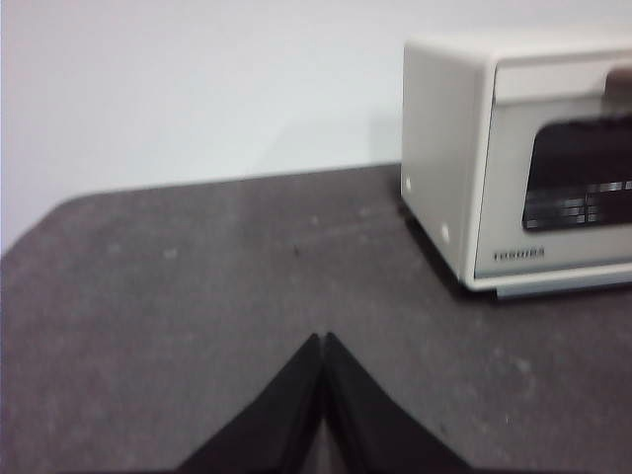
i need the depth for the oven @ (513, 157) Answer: 31.3 cm.
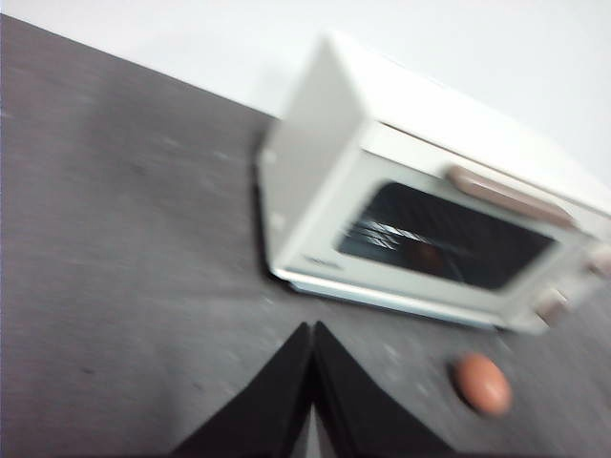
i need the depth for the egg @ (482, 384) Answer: 42.6 cm.
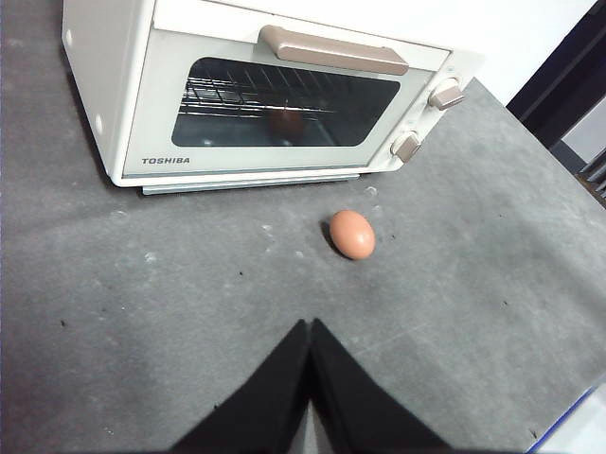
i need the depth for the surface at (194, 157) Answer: 38.9 cm.
